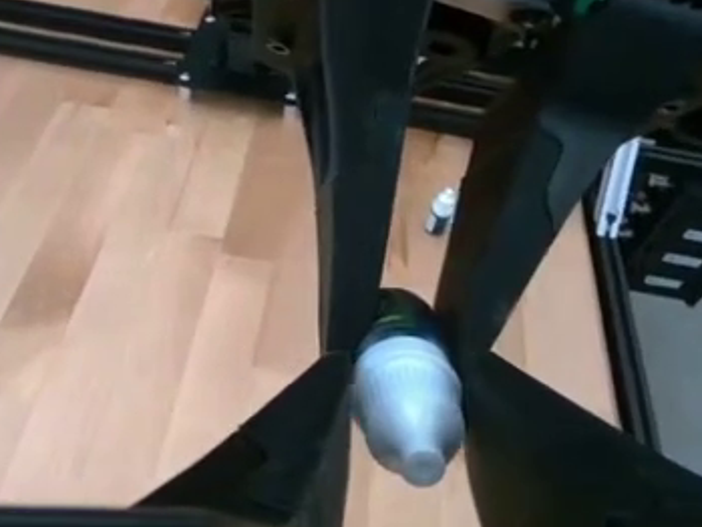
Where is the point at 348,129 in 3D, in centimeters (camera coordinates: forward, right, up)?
(11.5, 0.0, 2.3)

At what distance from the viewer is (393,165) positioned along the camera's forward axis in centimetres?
11.6

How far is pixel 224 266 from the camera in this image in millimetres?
542

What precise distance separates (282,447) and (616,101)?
0.087m

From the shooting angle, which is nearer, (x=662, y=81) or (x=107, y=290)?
(x=662, y=81)

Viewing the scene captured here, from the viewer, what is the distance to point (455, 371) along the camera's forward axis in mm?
110

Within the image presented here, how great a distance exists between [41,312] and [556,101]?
0.462m

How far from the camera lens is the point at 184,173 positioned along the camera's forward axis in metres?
0.603

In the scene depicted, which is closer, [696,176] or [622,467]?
[622,467]

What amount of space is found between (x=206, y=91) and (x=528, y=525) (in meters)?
0.663

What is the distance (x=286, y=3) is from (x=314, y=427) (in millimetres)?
82

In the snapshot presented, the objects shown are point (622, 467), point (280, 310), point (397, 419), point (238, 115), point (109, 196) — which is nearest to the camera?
point (622, 467)

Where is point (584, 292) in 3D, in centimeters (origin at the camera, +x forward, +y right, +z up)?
(59.1, 20.9, -2.6)

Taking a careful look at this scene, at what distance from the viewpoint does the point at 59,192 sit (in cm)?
56.4

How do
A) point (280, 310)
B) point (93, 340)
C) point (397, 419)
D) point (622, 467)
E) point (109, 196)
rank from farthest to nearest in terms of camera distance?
point (109, 196), point (280, 310), point (93, 340), point (397, 419), point (622, 467)

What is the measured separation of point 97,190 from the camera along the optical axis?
22.54 inches

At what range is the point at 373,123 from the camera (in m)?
0.115

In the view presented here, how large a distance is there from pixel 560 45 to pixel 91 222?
0.500 meters

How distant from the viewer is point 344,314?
0.117m

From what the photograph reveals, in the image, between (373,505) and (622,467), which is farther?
(373,505)

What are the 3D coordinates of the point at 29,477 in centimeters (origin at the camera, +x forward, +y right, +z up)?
(40.9, -20.8, -13.8)

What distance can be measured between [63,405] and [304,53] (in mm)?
389

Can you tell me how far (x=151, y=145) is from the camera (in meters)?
0.619
